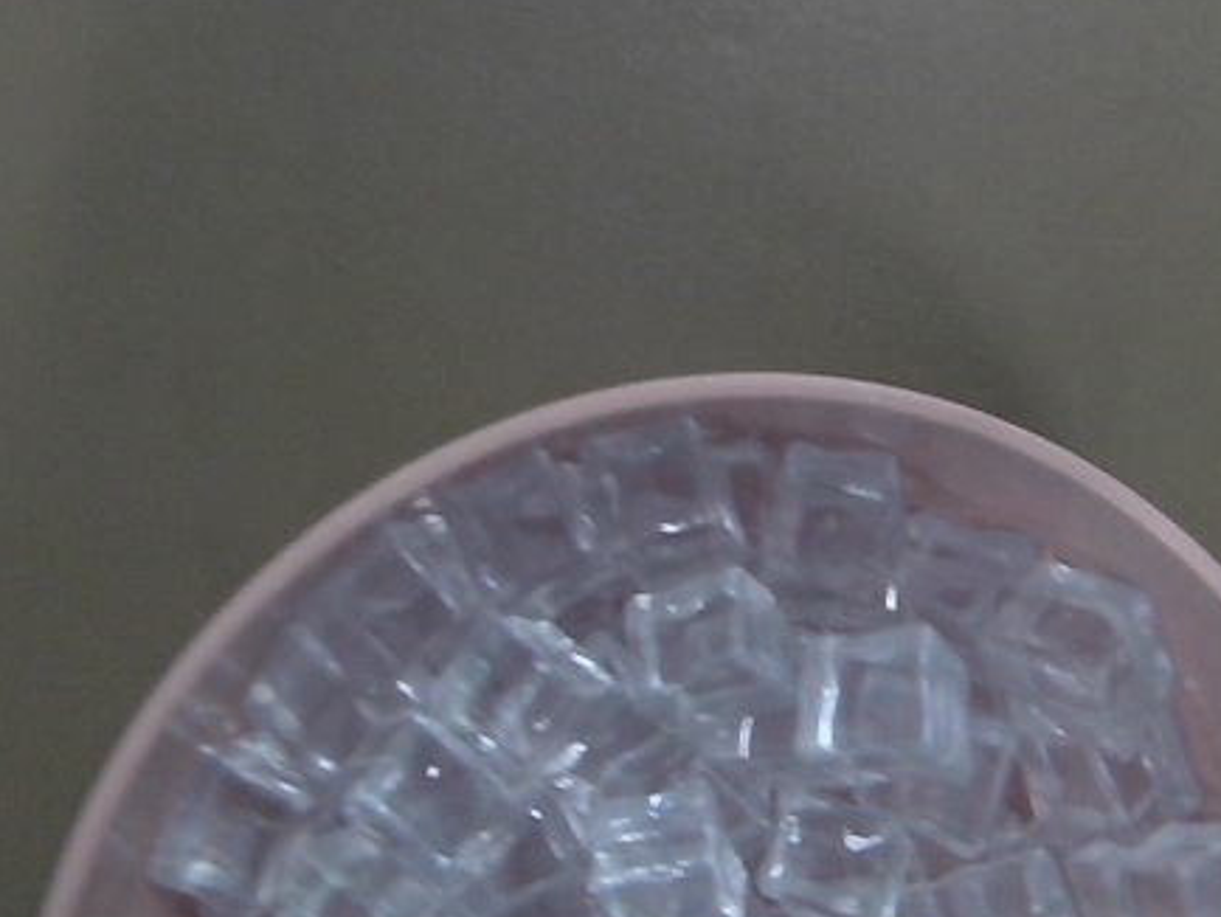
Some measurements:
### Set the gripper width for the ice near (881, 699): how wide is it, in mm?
28 millimeters

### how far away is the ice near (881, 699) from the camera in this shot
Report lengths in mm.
221 millimeters

